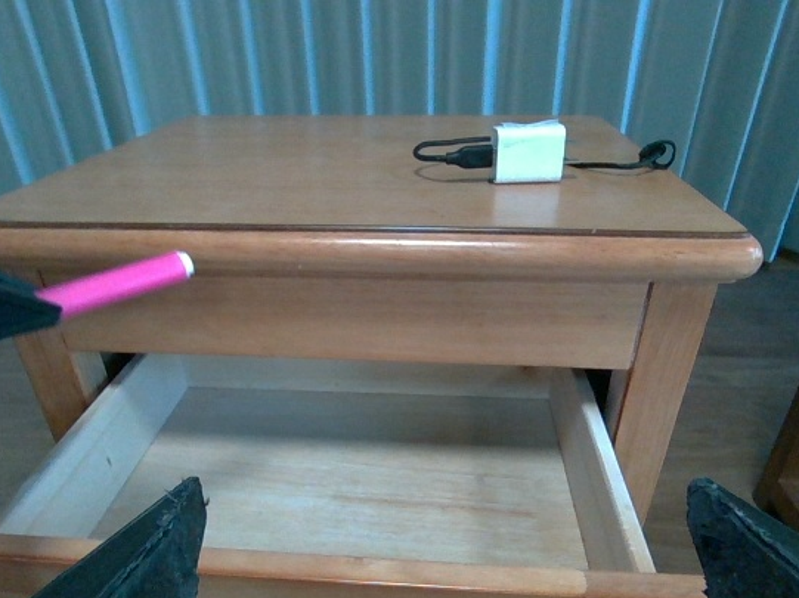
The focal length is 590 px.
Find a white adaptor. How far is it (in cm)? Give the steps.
Position in the image: (529, 148)
Edge pixels: (495, 151), (563, 151)
Span in pixels = 563 - 495 = 68 px
Physical span ≈ 4.7 cm
Distance = focal length * physical span / span in pixels = 590 * 4.7 / 68 = 40.8 cm
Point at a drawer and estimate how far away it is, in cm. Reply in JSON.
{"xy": [424, 538], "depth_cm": 39.9}
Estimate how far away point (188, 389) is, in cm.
55.2
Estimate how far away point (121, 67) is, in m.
1.311
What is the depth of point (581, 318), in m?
0.353
